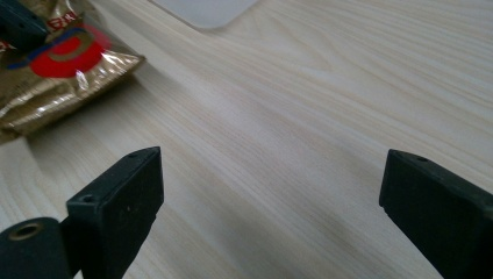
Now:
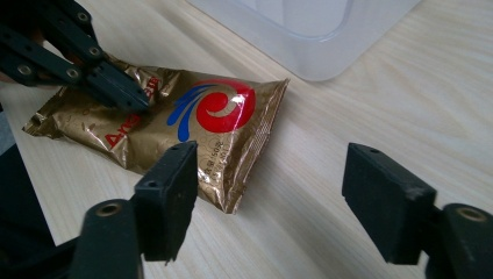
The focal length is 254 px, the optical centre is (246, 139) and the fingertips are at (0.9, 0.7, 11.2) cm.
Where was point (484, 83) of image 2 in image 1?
[345, 31]
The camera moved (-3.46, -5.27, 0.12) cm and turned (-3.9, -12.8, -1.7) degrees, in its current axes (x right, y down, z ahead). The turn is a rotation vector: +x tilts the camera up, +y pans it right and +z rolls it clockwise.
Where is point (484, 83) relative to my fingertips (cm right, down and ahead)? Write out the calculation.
Match in image 1: (345, 31)
Lens distortion: small
Without the rotation = (345, 31) rotated by (3.9, 12.8, 1.7) degrees = (427, -1)
Shift in y = -1 - 83 = -84 px
Pixels from centre = -1 - 139 = -140 px
Depth = (focal length * move down - pixels from centre * move ahead) / shift = (254 * (-5.27) - (-140) * 0.12) / (-84) = (-1338.58 - (-16.8)) / (-84) = -1321.78 / (-84) = 15.7 cm
Right of the camera ≈ 14.9 cm
Down from the camera ≈ -3.5 cm
Offset = (right, down, depth) - fingertips = (14.9, -3.5, 15.7) - (0.9, 0.7, 11.2) = (14.0, -4.2, 4.5) cm
Between the fingers? no
